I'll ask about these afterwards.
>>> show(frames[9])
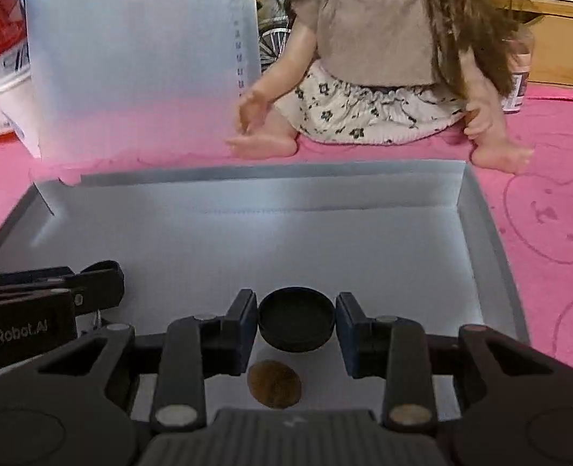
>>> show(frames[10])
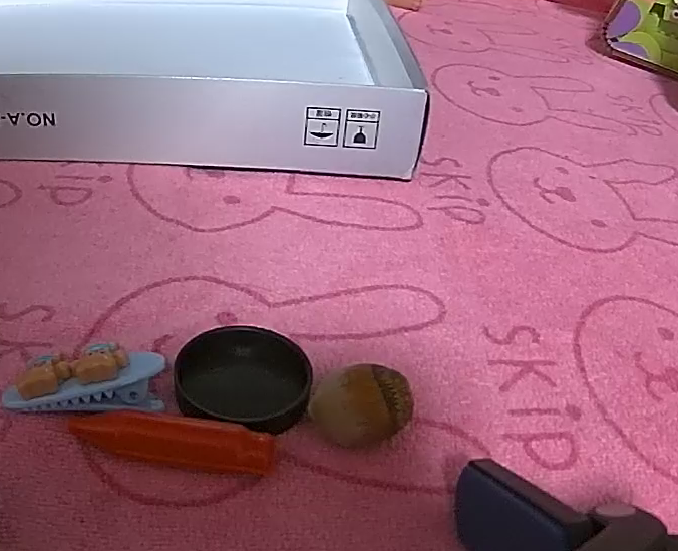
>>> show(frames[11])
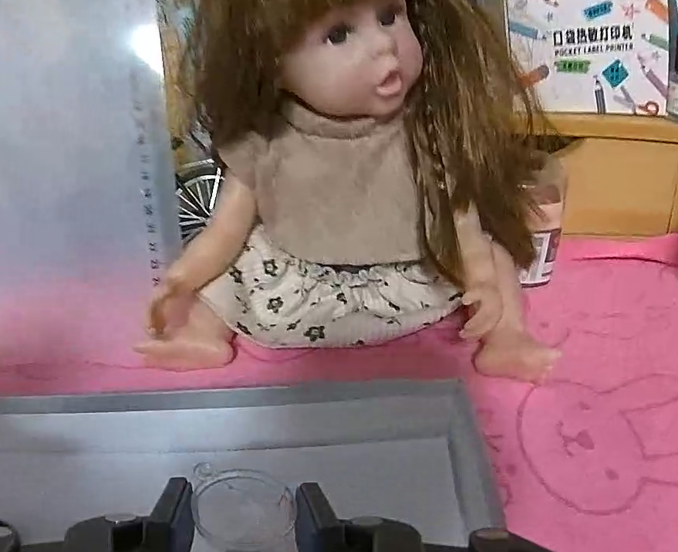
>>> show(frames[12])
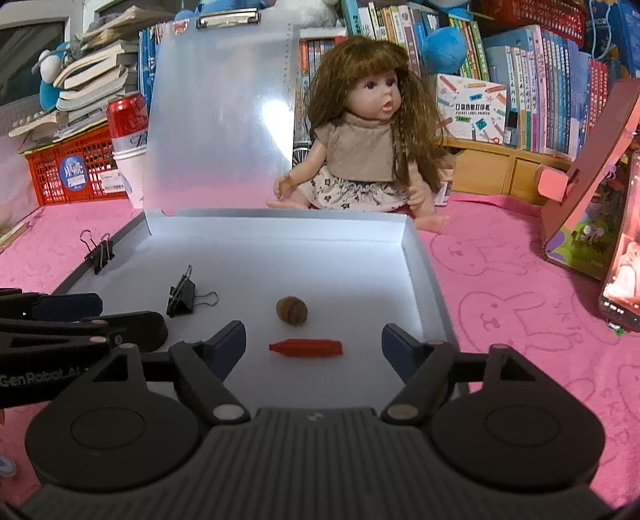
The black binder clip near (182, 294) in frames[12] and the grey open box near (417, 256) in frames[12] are 190 mm apart.
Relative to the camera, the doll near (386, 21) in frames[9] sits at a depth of 236 mm.
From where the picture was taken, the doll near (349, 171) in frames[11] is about 277 mm away.
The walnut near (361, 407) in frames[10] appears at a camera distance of 163 mm.
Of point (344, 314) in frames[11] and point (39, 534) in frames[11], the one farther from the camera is point (344, 314) in frames[11].
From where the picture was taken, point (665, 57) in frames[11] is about 316 mm away.
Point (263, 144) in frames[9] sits 280 mm from the camera.
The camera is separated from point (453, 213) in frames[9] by 216 mm.
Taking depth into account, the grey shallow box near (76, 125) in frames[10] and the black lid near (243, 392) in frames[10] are 130 mm apart.
